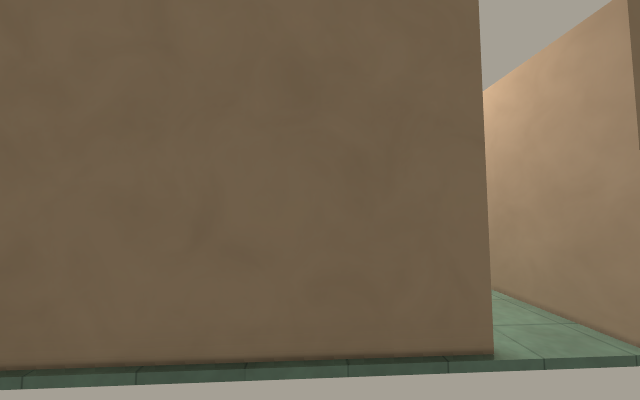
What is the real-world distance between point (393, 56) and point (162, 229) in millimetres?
1378

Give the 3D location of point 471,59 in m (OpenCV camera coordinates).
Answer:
(0.766, -0.710, 1.301)

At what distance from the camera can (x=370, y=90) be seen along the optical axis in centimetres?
126.3

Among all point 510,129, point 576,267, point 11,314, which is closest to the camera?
point 11,314

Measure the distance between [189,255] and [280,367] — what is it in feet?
2.086

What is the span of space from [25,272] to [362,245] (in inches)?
58.91

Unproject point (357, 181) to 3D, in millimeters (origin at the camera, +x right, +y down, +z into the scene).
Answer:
(179, -88, 1231)

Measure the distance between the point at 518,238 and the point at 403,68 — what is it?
162.8 cm

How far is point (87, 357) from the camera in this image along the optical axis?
1.120m

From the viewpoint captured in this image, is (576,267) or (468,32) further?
(576,267)

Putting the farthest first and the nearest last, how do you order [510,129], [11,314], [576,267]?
[510,129]
[576,267]
[11,314]

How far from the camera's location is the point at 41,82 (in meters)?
1.182

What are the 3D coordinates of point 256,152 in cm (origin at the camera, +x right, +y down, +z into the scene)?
(-29.9, -22.4, 121.4)

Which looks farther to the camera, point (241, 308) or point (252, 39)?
point (252, 39)

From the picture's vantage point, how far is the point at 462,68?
51.02 inches

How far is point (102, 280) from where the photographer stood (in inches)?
44.99

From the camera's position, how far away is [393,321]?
47.22 inches

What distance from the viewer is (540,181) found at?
70.87 inches

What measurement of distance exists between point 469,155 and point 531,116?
107.4cm

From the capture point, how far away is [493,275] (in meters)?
2.252

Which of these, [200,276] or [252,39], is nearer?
[200,276]

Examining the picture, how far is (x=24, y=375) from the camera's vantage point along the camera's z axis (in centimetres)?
106.4

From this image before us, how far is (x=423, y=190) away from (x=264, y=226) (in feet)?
2.555
